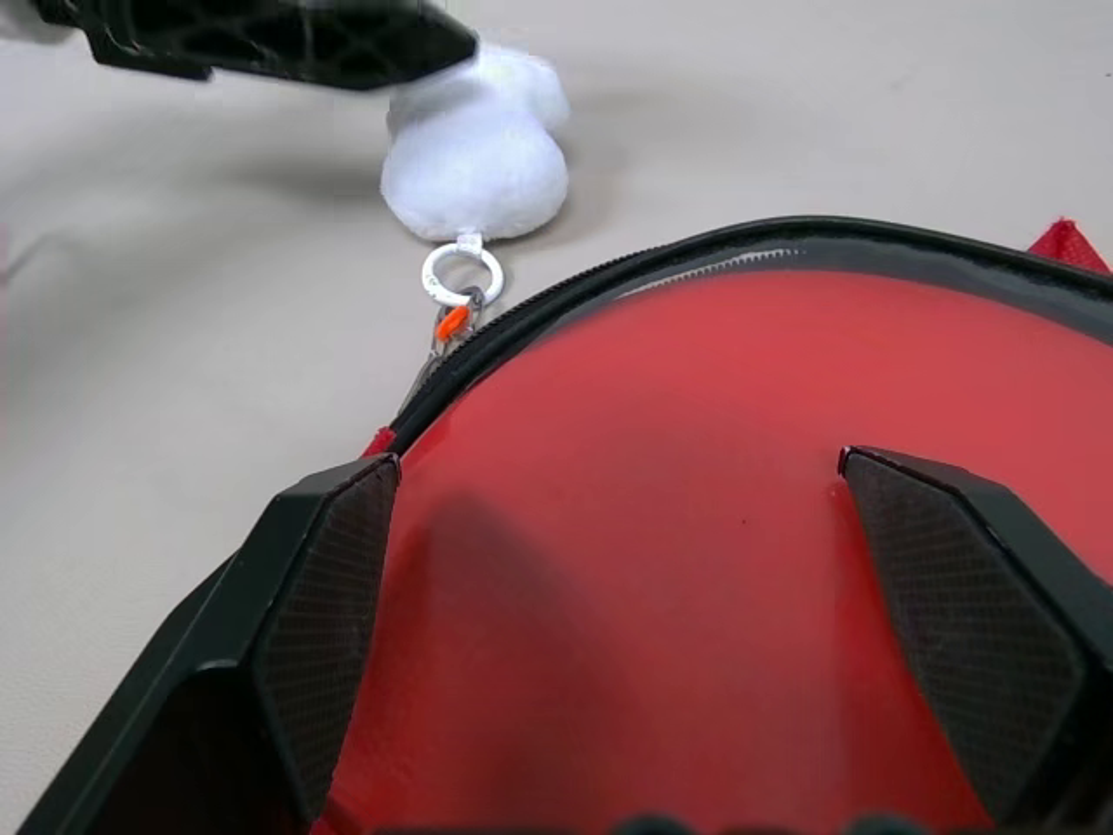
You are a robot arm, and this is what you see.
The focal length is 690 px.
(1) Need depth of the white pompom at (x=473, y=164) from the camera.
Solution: 7.1 inches, roughly.
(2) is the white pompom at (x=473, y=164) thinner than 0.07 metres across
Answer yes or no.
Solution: yes
